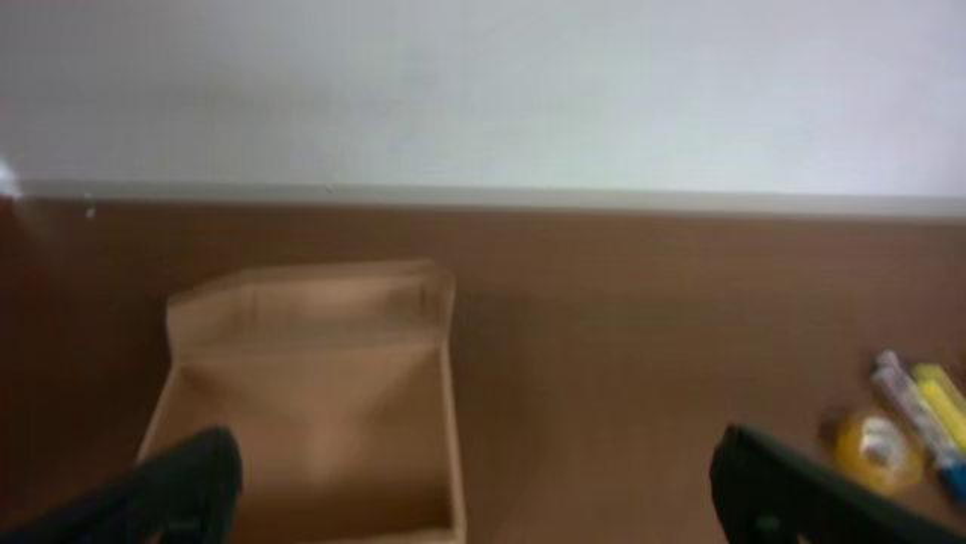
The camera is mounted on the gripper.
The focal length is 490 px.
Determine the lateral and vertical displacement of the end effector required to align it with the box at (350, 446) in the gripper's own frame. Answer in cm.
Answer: Left 11.1 cm / down 23.4 cm
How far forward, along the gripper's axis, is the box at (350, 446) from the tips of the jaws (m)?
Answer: 0.230 m
